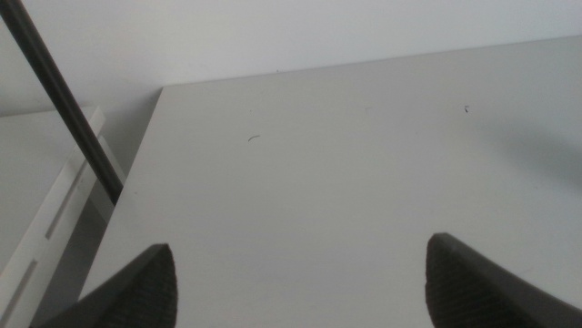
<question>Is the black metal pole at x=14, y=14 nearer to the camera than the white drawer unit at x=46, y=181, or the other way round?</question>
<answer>The black metal pole</answer>
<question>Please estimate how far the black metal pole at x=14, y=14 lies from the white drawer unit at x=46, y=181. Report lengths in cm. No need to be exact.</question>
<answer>21 cm</answer>
